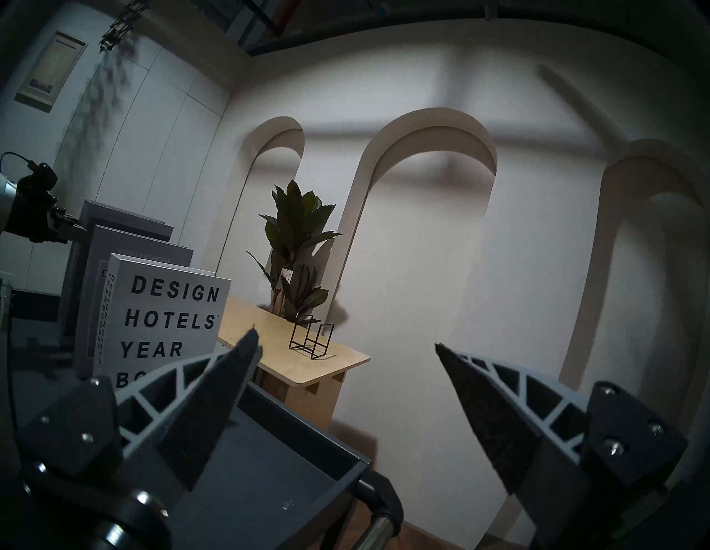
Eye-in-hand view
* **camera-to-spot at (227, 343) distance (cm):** 94.0
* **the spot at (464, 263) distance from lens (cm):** 145.2
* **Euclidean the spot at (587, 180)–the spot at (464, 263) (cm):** 71.5
